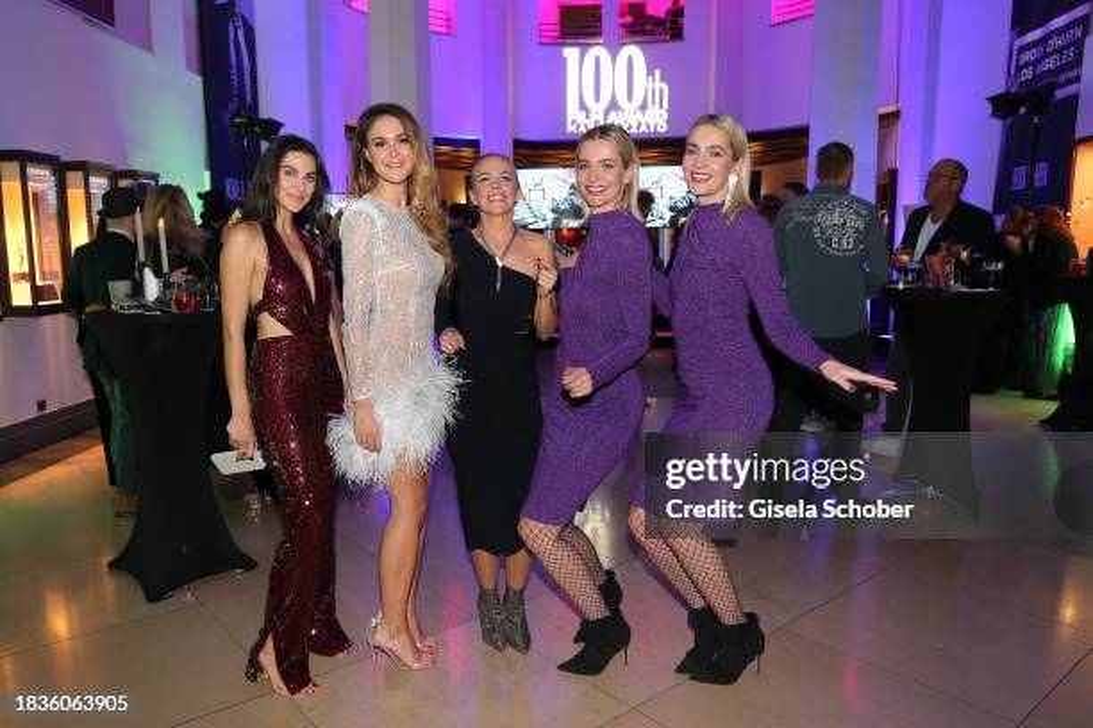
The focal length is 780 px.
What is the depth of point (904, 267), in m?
4.199
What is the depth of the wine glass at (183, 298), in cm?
320.6
